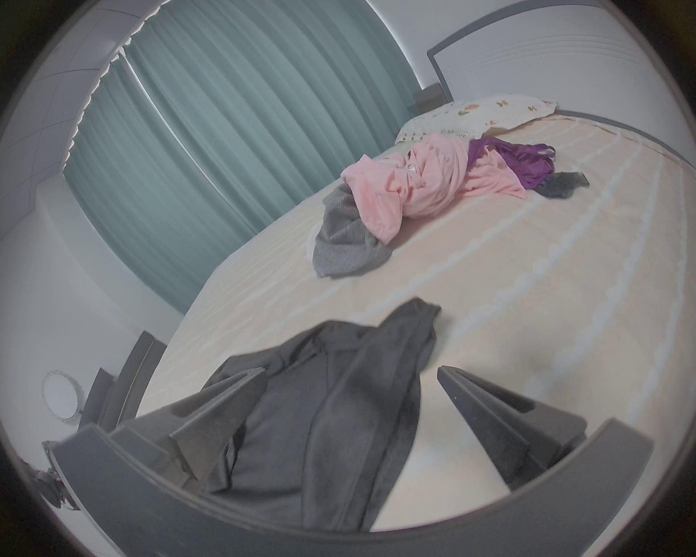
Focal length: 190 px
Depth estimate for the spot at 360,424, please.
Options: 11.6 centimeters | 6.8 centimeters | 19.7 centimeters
11.6 centimeters
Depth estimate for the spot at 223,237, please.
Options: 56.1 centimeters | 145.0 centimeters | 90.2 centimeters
145.0 centimeters
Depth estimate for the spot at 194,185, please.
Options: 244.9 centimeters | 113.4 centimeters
113.4 centimeters
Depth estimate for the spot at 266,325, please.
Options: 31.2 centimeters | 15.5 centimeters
31.2 centimeters
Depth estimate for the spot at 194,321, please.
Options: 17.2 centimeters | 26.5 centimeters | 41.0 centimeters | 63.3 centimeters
63.3 centimeters
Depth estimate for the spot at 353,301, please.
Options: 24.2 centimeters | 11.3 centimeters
24.2 centimeters
